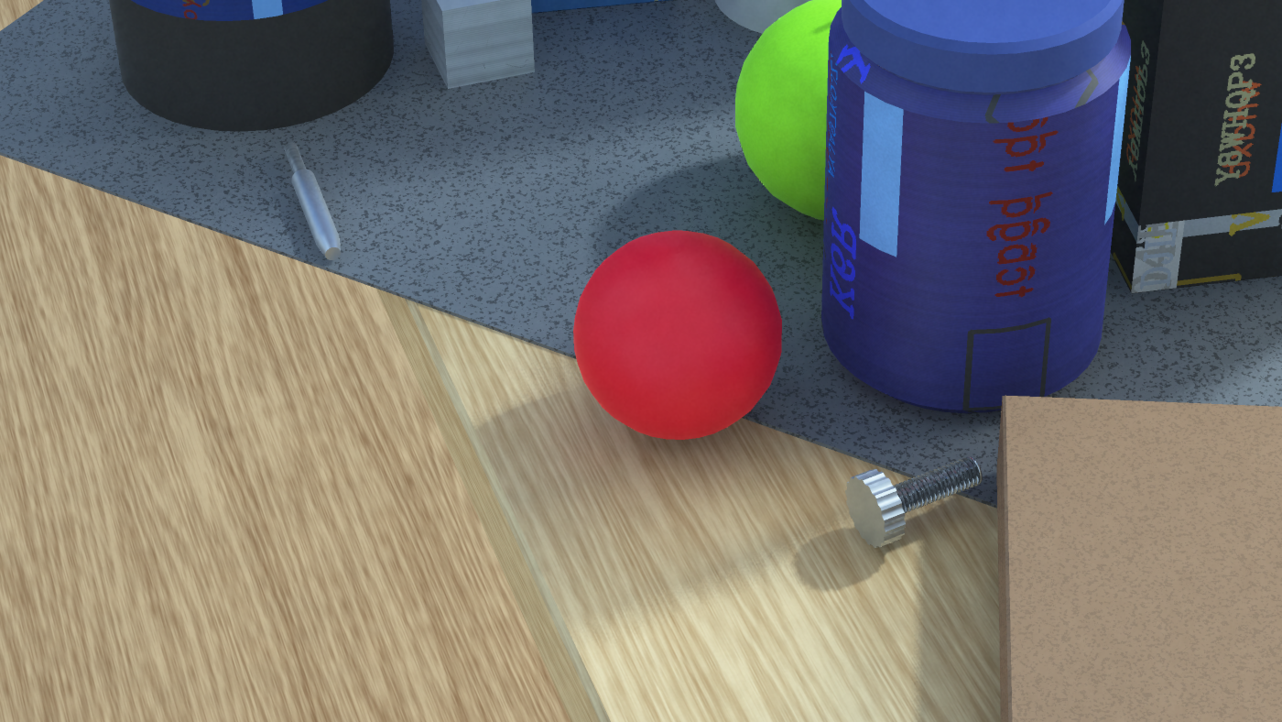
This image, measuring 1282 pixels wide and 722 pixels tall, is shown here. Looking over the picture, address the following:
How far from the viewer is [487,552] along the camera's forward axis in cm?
210.6

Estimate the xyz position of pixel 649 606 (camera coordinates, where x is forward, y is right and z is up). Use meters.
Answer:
(0.703, 0.002, -0.061)

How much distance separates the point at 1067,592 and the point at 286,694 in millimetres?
1388

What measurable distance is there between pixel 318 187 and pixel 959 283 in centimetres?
21.4

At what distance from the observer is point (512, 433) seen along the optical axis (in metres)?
0.757

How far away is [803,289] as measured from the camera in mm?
802

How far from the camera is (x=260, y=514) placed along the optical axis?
2145mm

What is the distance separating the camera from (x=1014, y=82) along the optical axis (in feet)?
2.259

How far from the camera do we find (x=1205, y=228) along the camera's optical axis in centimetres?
78.6

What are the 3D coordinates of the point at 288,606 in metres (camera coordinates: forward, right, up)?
(2.065, -0.259, -0.180)

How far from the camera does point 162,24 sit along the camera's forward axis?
853mm

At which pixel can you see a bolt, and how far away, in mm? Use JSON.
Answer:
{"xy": [892, 502], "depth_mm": 705}

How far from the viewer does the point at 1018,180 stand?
70.4 cm

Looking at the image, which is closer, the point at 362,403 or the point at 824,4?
the point at 824,4

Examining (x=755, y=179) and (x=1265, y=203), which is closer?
(x=1265, y=203)

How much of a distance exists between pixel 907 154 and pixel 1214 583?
13.1 centimetres

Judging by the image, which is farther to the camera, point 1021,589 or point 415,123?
point 415,123

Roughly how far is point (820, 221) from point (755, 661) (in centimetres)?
18.3
